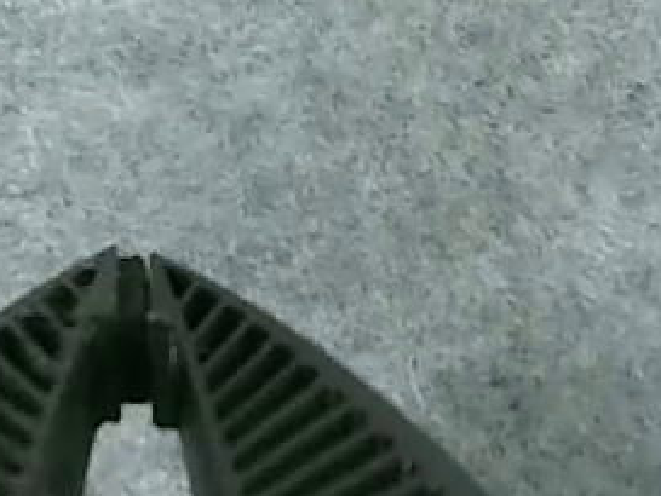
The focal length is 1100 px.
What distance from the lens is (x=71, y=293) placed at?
12.3 cm

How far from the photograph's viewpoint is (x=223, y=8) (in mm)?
204

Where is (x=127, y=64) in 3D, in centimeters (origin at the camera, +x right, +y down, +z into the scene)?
(-3.7, -3.4, 19.9)

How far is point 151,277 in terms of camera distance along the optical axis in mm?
130

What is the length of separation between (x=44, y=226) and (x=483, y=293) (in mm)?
77

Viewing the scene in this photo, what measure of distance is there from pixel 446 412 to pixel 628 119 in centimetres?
6.4

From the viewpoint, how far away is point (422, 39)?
0.677 feet

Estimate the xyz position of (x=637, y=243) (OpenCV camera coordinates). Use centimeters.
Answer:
(5.3, -0.1, 19.9)

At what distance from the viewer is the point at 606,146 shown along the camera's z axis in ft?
0.668

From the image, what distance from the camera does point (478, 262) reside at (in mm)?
196

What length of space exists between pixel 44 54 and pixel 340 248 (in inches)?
2.57

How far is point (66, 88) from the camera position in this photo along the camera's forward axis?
19.6 centimetres

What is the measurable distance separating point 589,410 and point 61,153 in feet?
0.329

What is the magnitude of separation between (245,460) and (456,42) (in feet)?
0.402

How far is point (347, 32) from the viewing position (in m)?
0.205

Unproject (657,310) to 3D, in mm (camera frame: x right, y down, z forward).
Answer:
(55, 10, 196)

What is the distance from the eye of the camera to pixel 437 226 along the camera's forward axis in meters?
0.197

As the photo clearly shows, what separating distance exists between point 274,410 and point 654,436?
0.101 meters
